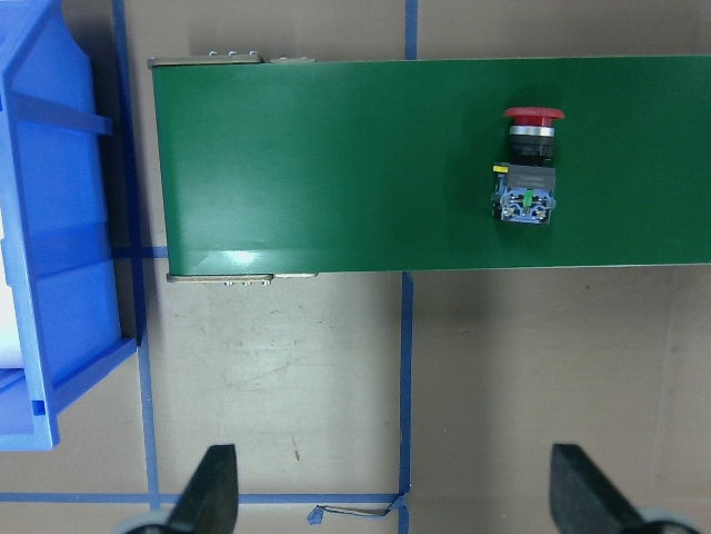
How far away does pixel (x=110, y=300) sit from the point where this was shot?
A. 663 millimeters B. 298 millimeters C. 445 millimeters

C

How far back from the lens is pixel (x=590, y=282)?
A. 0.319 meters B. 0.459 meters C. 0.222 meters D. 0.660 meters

B

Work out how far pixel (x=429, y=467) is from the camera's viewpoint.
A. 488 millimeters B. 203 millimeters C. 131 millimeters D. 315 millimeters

A

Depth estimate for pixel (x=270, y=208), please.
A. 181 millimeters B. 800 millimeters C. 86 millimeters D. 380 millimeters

D

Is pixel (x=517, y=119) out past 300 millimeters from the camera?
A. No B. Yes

B

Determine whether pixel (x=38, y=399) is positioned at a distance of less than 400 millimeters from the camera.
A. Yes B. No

A

